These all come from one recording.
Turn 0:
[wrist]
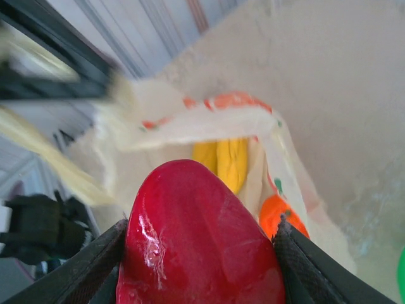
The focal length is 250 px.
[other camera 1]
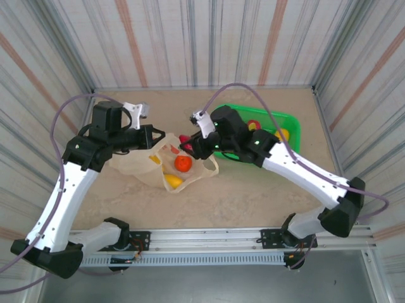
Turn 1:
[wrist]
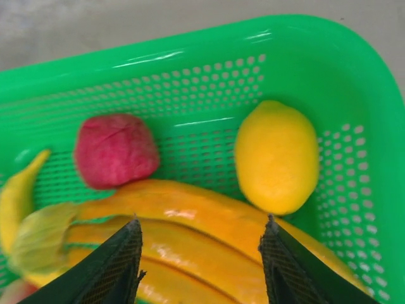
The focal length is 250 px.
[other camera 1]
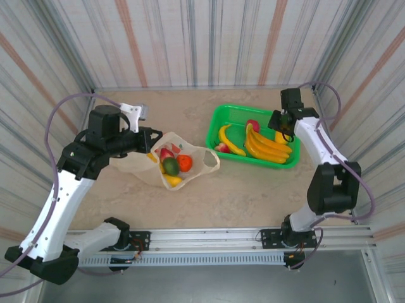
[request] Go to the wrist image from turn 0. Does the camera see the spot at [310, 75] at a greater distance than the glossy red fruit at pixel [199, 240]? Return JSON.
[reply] {"answer": true}
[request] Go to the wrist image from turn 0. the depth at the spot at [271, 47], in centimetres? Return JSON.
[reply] {"answer_cm": 52.4}
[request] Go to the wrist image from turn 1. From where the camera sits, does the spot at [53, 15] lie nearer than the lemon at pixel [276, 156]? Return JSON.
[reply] {"answer": false}
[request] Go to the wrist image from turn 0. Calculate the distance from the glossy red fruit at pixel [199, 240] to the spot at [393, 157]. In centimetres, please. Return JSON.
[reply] {"answer_cm": 38.3}
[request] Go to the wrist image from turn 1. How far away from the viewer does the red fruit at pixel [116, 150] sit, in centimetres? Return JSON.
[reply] {"answer_cm": 18.9}
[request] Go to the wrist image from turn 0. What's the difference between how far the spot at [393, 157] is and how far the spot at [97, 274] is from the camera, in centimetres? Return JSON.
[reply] {"answer_cm": 28.0}
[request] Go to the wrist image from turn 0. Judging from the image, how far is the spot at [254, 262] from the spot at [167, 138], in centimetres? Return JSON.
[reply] {"answer_cm": 14.4}
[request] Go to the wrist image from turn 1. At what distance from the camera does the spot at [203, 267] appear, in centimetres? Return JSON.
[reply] {"answer_cm": 18.5}
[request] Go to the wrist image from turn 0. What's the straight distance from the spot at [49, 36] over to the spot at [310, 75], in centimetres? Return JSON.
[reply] {"answer_cm": 45.8}
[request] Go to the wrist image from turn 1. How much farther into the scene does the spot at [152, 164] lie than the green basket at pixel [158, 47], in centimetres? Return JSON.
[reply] {"answer_cm": 5.2}
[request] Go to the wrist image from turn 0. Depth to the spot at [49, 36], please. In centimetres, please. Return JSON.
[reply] {"answer_cm": 9.2}
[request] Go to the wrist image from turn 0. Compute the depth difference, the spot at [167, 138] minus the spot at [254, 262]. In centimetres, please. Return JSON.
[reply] {"answer_cm": 13.0}
